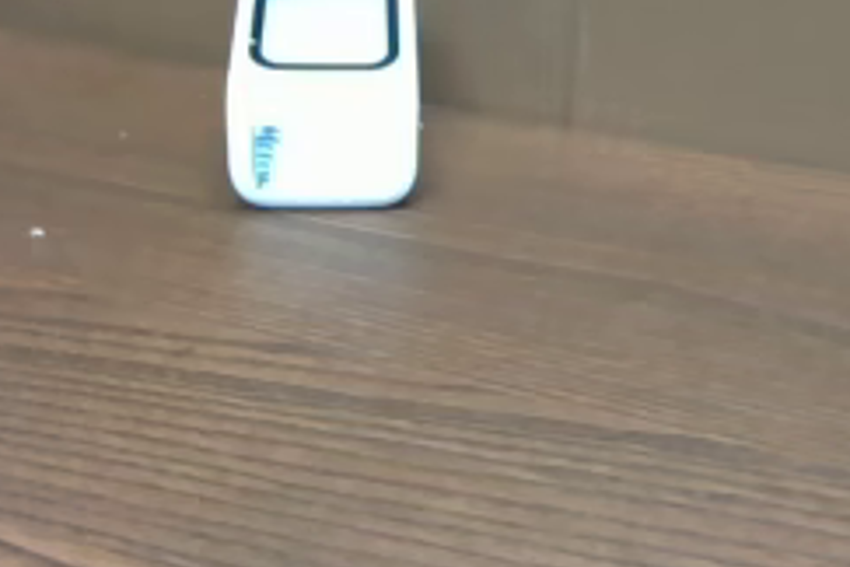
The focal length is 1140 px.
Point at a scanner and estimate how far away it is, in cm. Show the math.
Position in the image: (323, 85)
Edges: (225, 85), (421, 85)
Apparent span = 421 - 225 = 196 px
Actual span: about 9.1 cm
Depth = focal length * actual span / apparent span = 1140 * 9.1 / 196 = 52.9 cm
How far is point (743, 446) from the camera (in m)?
0.405
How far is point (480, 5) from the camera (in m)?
0.652
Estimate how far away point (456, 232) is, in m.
0.535
